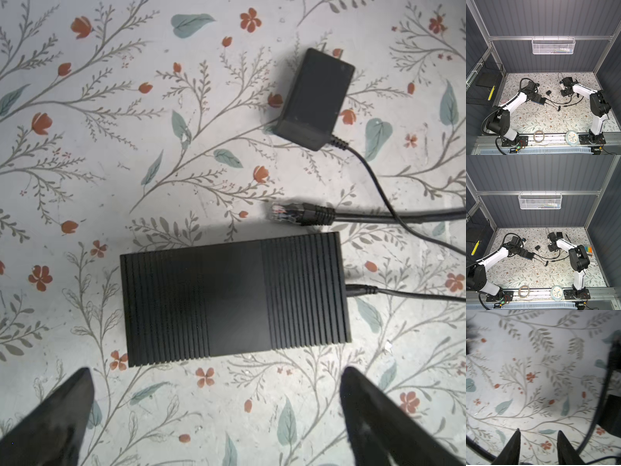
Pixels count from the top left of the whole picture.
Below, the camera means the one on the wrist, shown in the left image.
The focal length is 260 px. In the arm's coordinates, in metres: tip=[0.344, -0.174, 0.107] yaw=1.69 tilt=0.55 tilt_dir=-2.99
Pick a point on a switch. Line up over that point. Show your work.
Switch: at (234, 298)
Going straight down, the gripper lands at: (216, 328)
Error right in the picture ≈ 0.012 m
Error up in the picture ≈ 0.018 m
Picture right, in the arm's axes = (cos(yaw), sin(yaw)) = (cos(1.69), sin(1.69)) = (-0.119, 0.993)
Picture up, in the arm's axes = (-sin(yaw), cos(yaw)) = (-0.993, -0.119)
Move = error right × picture right + error up × picture up = 0.012 × (-0.119, 0.993) + 0.018 × (-0.993, -0.119) = (-0.019, 0.010) m
Goal = tip + move = (0.344, -0.174) + (-0.019, 0.010) = (0.325, -0.164) m
Length of the move = √((-0.019)² + 0.010²) = 0.021 m
Already lined up (within 0.02 m)? 0.021 ≥ 0.02, so no
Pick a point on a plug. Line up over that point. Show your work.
Plug: at (285, 213)
Going straight down, the gripper lands at: (216, 328)
Error right in the picture ≈ 0.049 m
Error up in the picture ≈ 0.071 m
Picture right, in the arm's axes = (cos(yaw), sin(yaw)) = (cos(1.69), sin(1.69)) = (-0.119, 0.993)
Picture up, in the arm's axes = (-sin(yaw), cos(yaw)) = (-0.993, -0.119)
Move = error right × picture right + error up × picture up = 0.049 × (-0.119, 0.993) + 0.071 × (-0.993, -0.119) = (-0.076, 0.040) m
Goal = tip + move = (0.344, -0.174) + (-0.076, 0.040) = (0.268, -0.134) m
Length of the move = √((-0.076)² + 0.040²) = 0.086 m
Already lined up (within 0.02 m)? 0.086 ≥ 0.02, so no
